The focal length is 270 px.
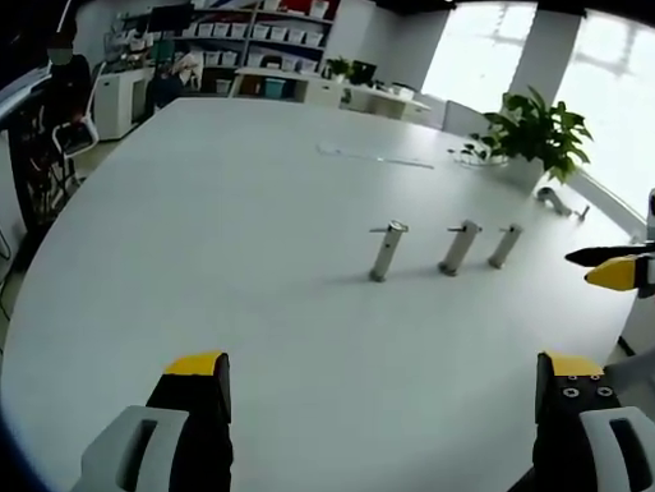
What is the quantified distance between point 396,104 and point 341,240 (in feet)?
11.389

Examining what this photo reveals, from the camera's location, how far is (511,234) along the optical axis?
0.950ft

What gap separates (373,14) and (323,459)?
245.78 inches

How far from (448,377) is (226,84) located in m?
5.400

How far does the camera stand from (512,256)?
1.168 feet

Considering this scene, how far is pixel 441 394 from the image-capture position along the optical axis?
170 mm

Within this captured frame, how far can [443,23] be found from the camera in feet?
10.023

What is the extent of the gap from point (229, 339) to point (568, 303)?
441mm

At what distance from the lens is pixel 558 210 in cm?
66.3

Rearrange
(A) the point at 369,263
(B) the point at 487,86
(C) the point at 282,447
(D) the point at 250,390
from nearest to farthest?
(C) the point at 282,447 < (D) the point at 250,390 < (A) the point at 369,263 < (B) the point at 487,86

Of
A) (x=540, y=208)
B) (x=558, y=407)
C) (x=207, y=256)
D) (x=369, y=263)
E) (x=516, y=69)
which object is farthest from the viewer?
(x=516, y=69)

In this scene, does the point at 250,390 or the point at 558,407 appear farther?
the point at 250,390

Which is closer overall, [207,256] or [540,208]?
[207,256]

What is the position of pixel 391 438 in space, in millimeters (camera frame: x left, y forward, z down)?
(-35, 141, 127)

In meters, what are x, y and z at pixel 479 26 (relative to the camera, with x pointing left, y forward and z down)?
(-1.958, 2.417, -3.154)

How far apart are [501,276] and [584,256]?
124 mm

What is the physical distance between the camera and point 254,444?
128mm

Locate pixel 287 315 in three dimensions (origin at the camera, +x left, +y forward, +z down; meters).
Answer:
(0.033, 0.214, 0.055)

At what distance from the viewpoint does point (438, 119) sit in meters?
3.424

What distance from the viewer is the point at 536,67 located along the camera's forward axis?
1.725 metres

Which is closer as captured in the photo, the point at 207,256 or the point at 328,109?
the point at 207,256

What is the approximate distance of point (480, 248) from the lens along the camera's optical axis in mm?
355

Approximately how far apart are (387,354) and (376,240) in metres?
0.154
